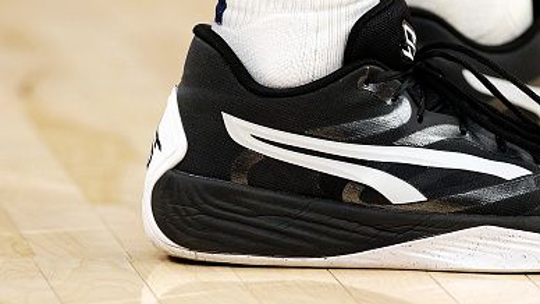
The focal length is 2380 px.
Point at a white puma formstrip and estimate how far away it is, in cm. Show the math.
Location: (362, 152)
Opposite edges: (228, 133), (526, 175)
Span in the image = √((526 - 228)² + (175 - 133)²) = 301 px
True span ≈ 17.8 cm
Distance = focal length · true span / span in the image = 2380 · 17.8 / 301 = 140.7 cm
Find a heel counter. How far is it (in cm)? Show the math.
Location: (163, 162)
Opposite edges: (149, 237), (177, 88)
Span in the image = √((177 - 149)² + (237 - 88)²) = 152 px
True span ≈ 9.0 cm
Distance = focal length · true span / span in the image = 2380 · 9.0 / 152 = 140.9 cm
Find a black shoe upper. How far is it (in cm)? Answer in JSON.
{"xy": [397, 122], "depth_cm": 141.1}
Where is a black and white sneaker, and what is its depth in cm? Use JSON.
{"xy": [386, 172], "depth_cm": 140.8}
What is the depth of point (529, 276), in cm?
141.6
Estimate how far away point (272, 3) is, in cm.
140.1
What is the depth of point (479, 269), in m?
1.42
